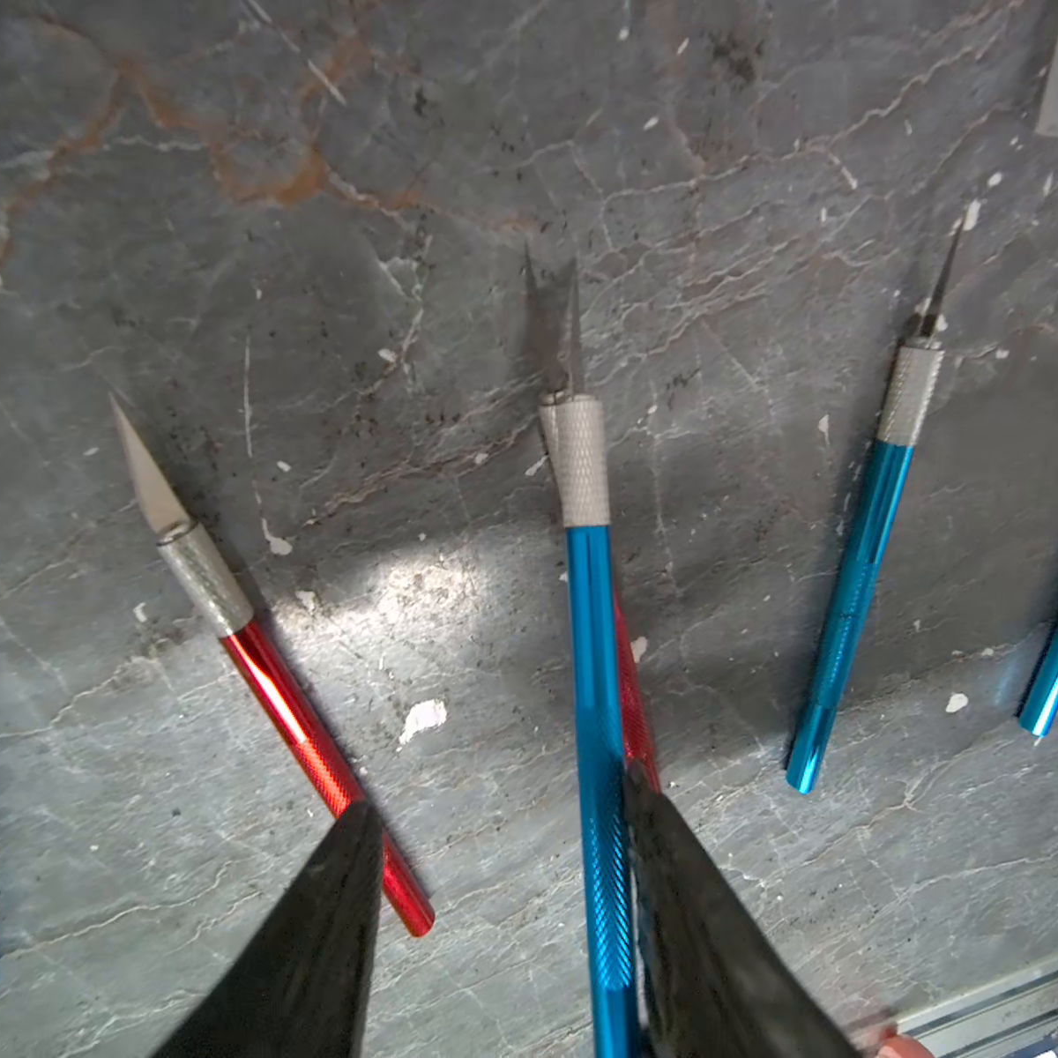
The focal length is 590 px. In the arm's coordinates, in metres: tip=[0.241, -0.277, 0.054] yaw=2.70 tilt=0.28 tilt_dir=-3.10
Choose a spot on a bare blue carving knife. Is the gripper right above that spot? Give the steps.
Bare blue carving knife: at (591, 688)
Where the gripper would land: (462, 683)
Error right in the image ~ 0.018 m
Error up in the image ~ 0.017 m
Image right, in the arm's axes = (cos(yaw), sin(yaw)) = (cos(2.70), sin(2.70)) = (-0.904, 0.427)
Image up, in the arm's axes = (-sin(yaw), cos(yaw)) = (-0.427, -0.904)
Move = error right * image right + error up * image up = 0.018 * (-0.904, 0.427) + 0.017 * (-0.427, -0.904) = (-0.024, -0.008) m
Target = tip + move = (0.241, -0.277) + (-0.024, -0.008) = (0.217, -0.285) m
Distance to move = sqrt((-0.024)**2 + (-0.008)**2) = 0.025 m
Lined up (within 0.02 m)? 0.025 >= 0.02, so no
